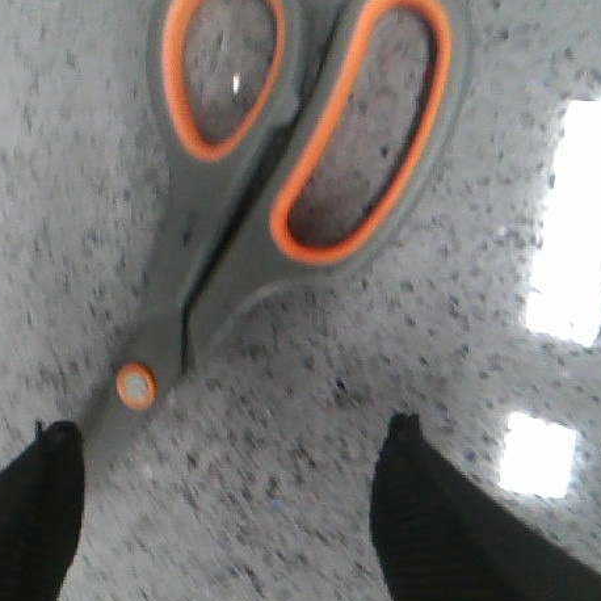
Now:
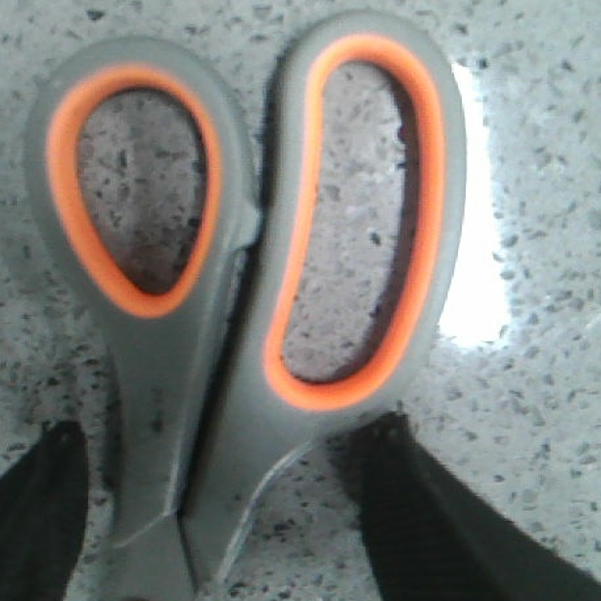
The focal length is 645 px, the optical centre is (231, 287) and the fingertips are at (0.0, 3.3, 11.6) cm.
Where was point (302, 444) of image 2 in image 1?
[281, 282]
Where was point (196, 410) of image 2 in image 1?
[216, 239]
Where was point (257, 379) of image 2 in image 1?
[261, 225]
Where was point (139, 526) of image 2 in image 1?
[156, 312]
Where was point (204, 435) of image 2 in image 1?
[217, 258]
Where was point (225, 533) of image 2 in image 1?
[211, 330]
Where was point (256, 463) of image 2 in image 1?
[245, 285]
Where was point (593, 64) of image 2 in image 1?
[589, 58]
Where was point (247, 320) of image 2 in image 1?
[267, 182]
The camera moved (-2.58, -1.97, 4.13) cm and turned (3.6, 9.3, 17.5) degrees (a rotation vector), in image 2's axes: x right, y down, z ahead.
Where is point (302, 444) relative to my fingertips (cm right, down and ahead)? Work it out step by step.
Same point in image 1: (281, 282)
Lens distortion: small
Without the rotation = (281, 282) rotated by (-3.6, -9.3, -17.5) degrees = (180, 323)
Shift in x = 180 - 302 = -122 px
Pixels from centre = 180 - 231 = -51 px
Depth = (focal length · move right - pixels from centre · move ahead) / shift = (645 · (-2.58) - (-51) · 4.13) / (-122) = (-1664.1 - (-210.63)) / (-122) = -1453.47 / (-122) = 11.9 cm
Right of the camera = (x - centre x) · depth / focal length = (302 - 231) · 11.9 / 645 = 1.3 cm
Down from the camera = (y - centre y) · depth / focal length = (444 - 287) · 11.9 / 645 = 2.9 cm
Offset = (right, down, depth) - fingertips = (1.3, 2.9, 11.9) - (0.0, 3.3, 11.6) = (1.3, -0.4, 0.3) cm
Between the fingers? yes
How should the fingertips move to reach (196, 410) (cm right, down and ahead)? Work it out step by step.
Same point in image 1: (216, 239)
Lens distortion: small
Without the rotation = (216, 239) rotated by (-3.6, -9.3, -17.5) degrees = (104, 301)
Shift in y = 301 - 410 = -109 px
Pixels from centre = 301 - 287 = 14 px
Depth = (focal length · move down - pixels from centre · move ahead) / shift = (645 · (-1.97) - 14 · 4.13) / (-109) = (-1270.65 - 57.82) / (-109) = -1328.47 / (-109) = 12.2 cm
Right of the camera = (x - centre x) · depth / focal length = (196 - 231) · 12.2 / 645 = -0.7 cm
Down from the camera = (y - centre y) · depth / focal length = (410 - 287) · 12.2 / 645 = 2.3 cm
Offset = (right, down, depth) - fingertips = (-0.7, 2.3, 12.2) - (0.0, 3.3, 11.6) = (-0.7, -1.0, 0.6) cm
Between the fingers? maybe
